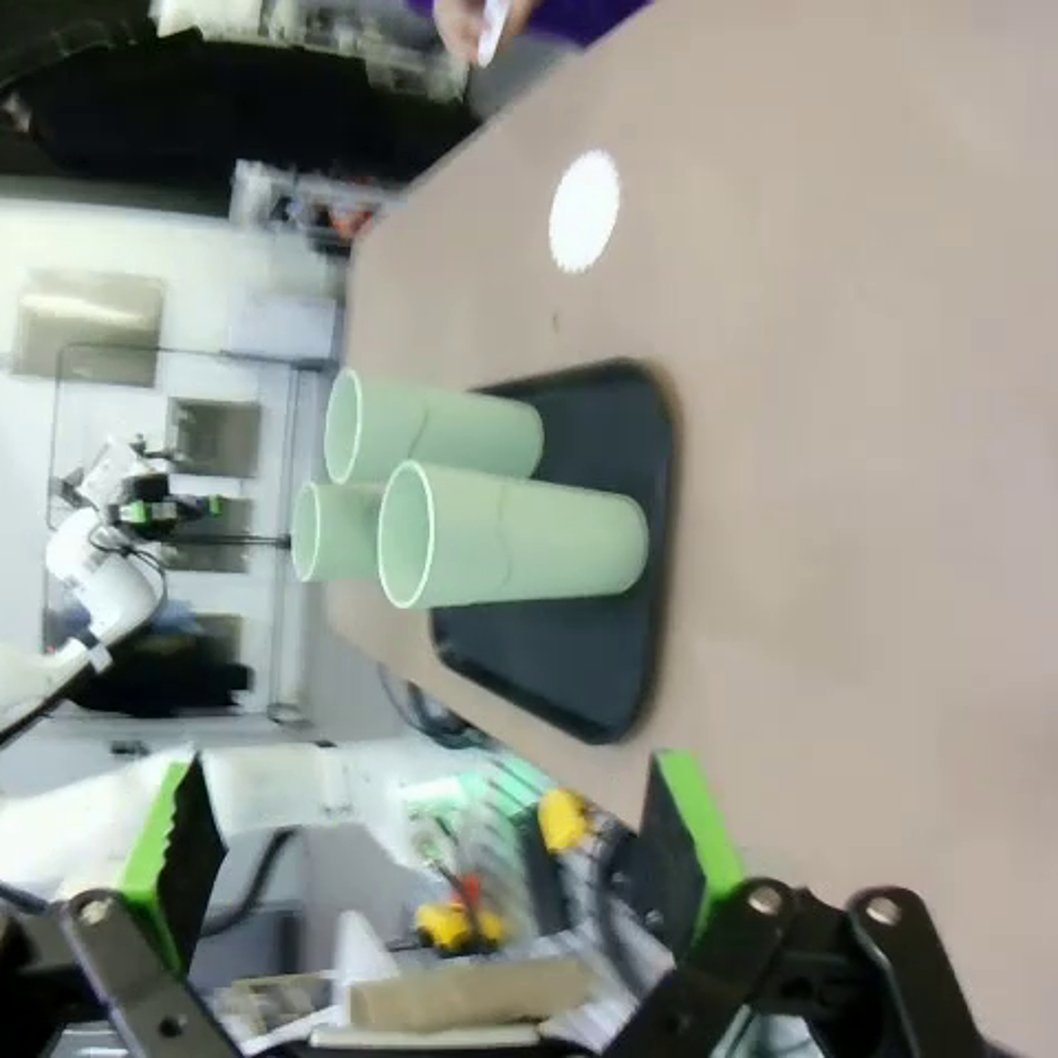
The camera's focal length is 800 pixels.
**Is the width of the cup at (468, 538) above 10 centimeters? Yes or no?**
No.

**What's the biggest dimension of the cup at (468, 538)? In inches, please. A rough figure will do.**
7 inches.

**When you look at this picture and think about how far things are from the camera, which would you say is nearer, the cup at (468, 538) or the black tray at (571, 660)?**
The cup.

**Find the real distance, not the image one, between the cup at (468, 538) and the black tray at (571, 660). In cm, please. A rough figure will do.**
18 centimeters.

